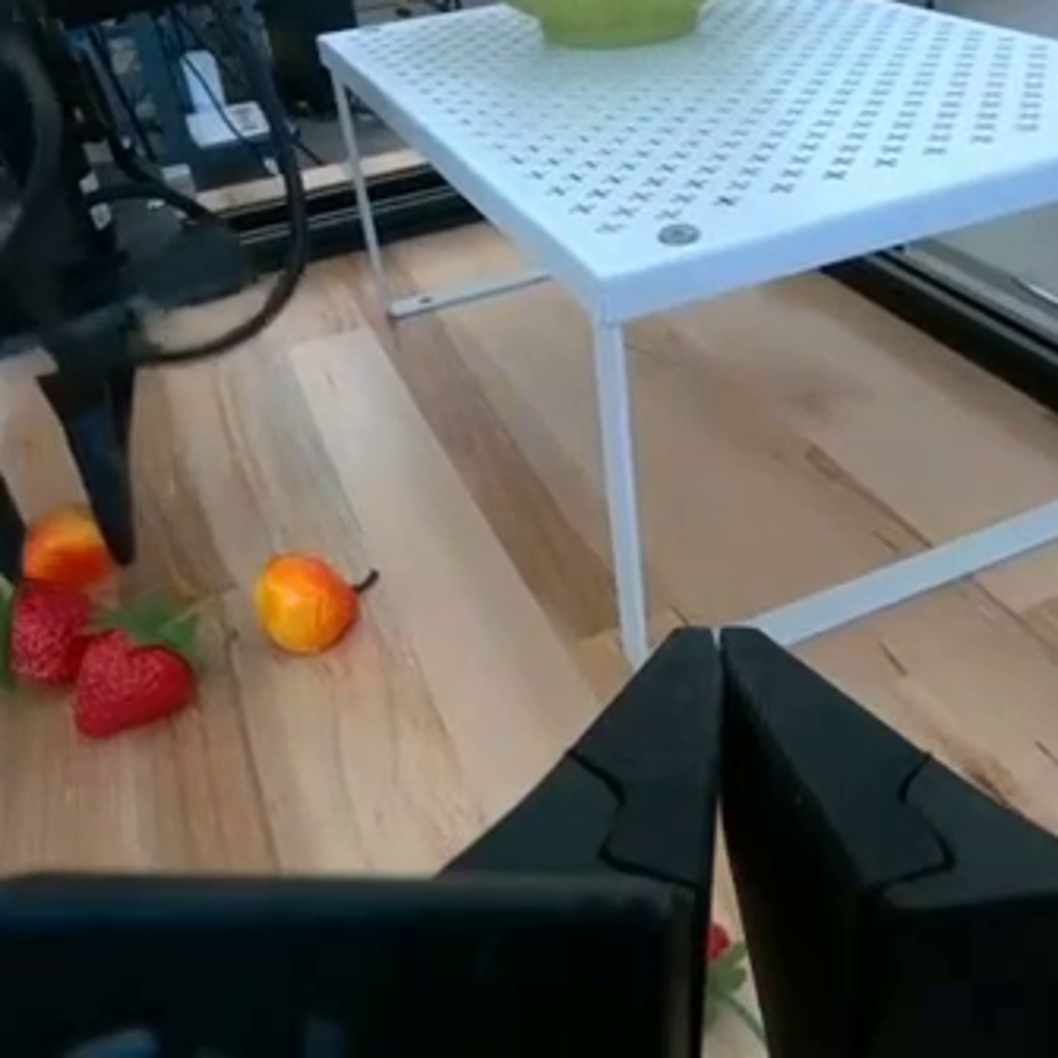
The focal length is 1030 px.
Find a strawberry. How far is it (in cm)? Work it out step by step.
Position in the image: (137, 677)
Edge pixels: (134, 607), (134, 724)
Span in pixels = 724 - 607 = 117 px
True span ≈ 3.6 cm
Distance from the camera = focal length * true span / span in pixels = 1030 * 3.6 / 117 = 31.7 cm
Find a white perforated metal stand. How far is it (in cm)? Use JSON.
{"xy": [734, 156], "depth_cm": 28.4}
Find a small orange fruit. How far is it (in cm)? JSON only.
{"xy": [67, 557], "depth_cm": 34.7}
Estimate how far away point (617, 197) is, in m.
0.27
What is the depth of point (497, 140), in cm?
31.2
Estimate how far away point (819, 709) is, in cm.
8.3
